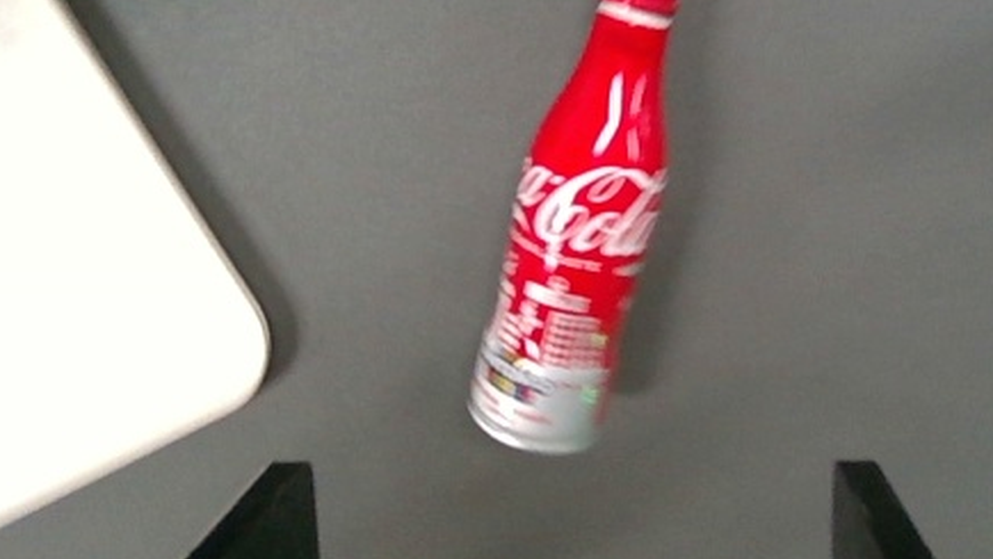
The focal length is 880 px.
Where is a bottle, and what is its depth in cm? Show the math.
Pixel: (587, 204)
Edges: (520, 186), (654, 222)
Size in pixels = √((654 − 520)² + (222 − 186)²) = 139 px
True size ≈ 4.9 cm
Depth = focal length × true size ÷ size in pixels = 880 × 4.9 ÷ 139 = 31.0 cm
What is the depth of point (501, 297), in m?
0.329
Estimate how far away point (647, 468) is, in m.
0.379
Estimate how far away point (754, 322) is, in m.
0.363
